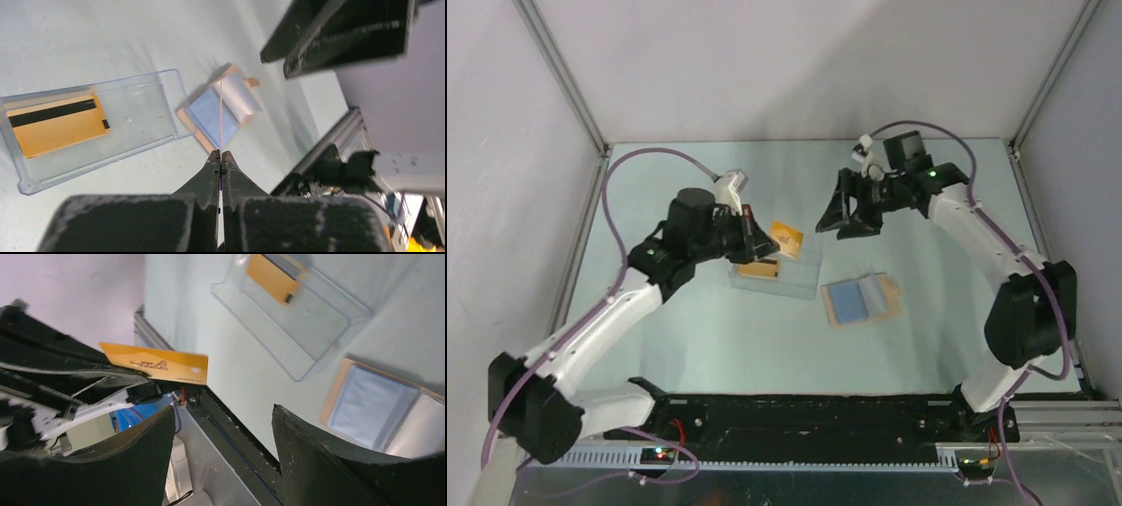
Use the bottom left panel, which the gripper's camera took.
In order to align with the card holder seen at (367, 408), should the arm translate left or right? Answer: right
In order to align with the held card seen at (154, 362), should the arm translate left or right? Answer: left
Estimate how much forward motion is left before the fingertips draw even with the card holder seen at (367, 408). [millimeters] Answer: 66 mm
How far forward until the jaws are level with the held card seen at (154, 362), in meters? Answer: 0.048 m
